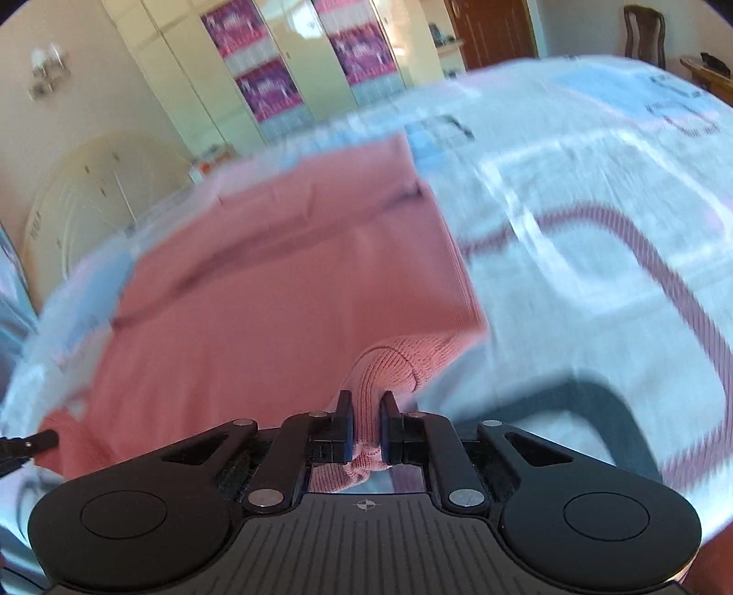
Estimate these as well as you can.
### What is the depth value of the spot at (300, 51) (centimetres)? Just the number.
195

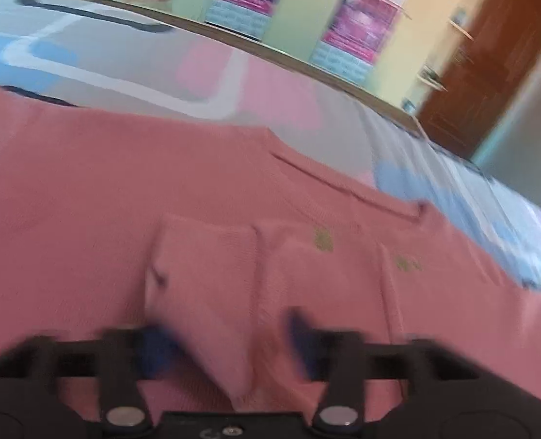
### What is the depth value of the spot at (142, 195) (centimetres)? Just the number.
21

